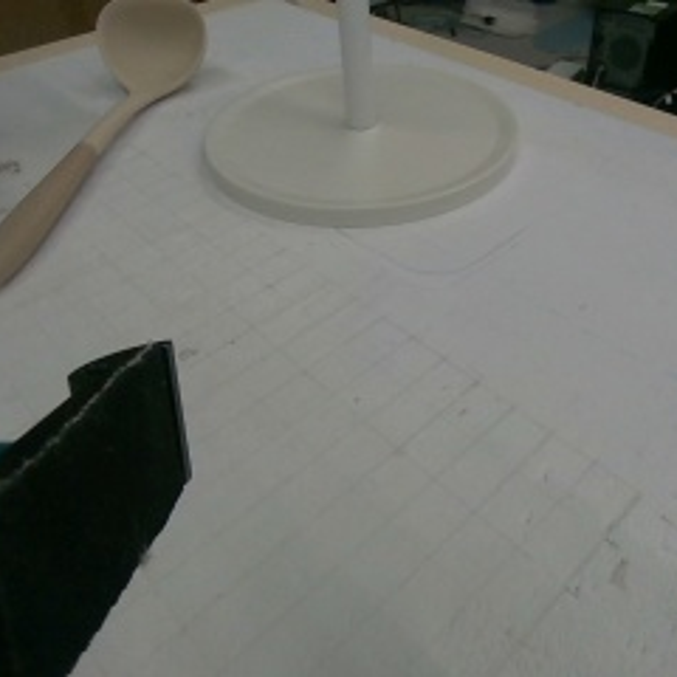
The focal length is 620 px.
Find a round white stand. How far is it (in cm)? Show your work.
Position in the image: (320, 173)
Edges: (207, 145), (514, 145)
Size in the image = 514 - 207 = 307 px
Actual size ≈ 19.7 cm
Depth = focal length × actual size / size in the image = 620 × 19.7 / 307 = 39.8 cm
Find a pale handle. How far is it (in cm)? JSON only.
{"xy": [15, 238], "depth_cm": 31.9}
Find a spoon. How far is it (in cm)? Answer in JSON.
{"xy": [148, 32], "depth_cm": 48.5}
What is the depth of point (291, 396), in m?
0.258
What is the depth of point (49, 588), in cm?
6.0
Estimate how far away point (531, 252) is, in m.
0.328
